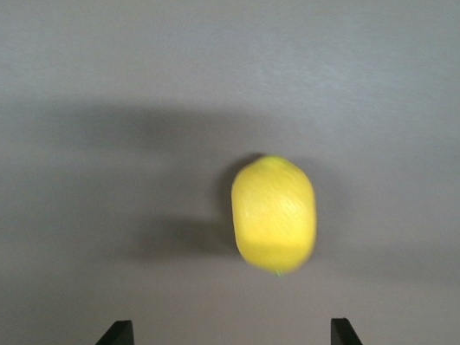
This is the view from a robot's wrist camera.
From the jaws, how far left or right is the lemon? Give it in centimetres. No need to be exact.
About 2 centimetres to the right.

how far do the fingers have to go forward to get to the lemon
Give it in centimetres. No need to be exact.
About 5 centimetres, forward only.

